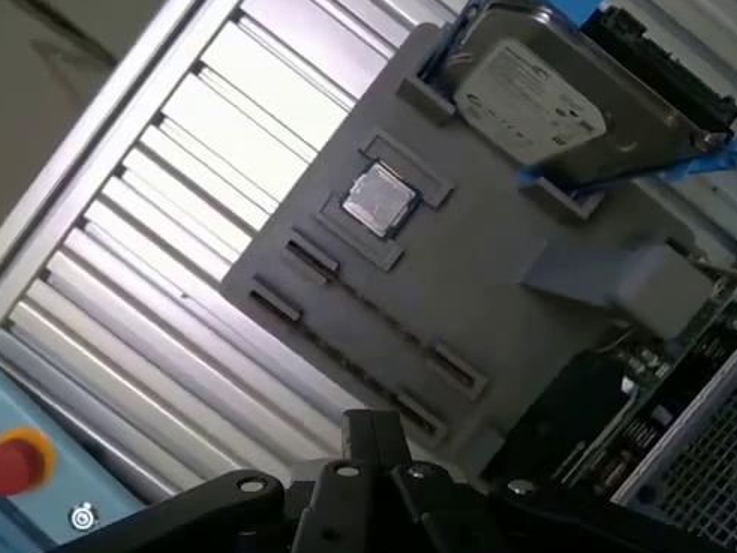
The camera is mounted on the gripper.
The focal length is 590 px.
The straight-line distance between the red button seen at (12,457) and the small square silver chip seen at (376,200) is 24.6 cm.
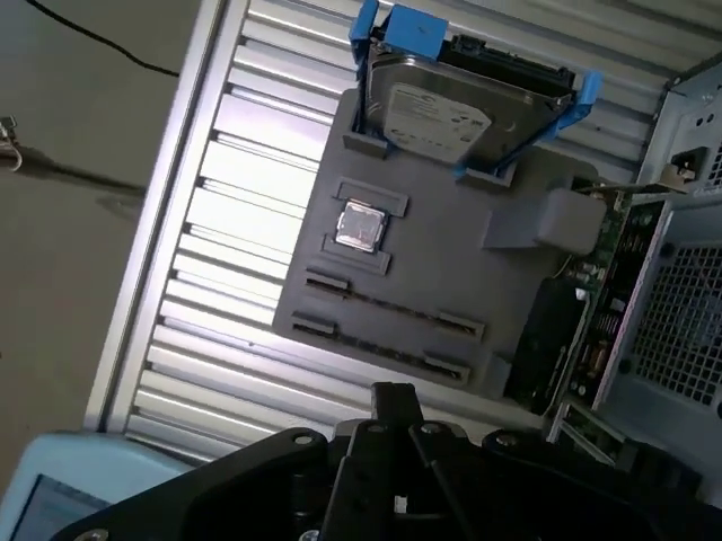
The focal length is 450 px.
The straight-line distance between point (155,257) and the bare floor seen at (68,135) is 103.5 cm.
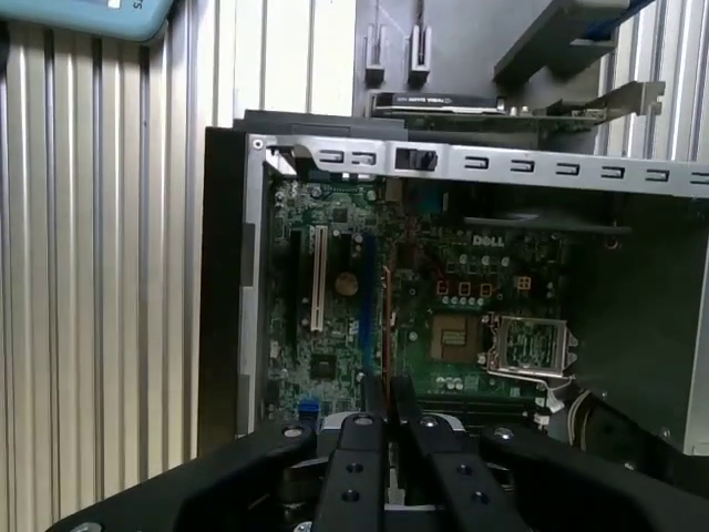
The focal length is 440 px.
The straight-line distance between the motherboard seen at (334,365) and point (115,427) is 21.2 cm.
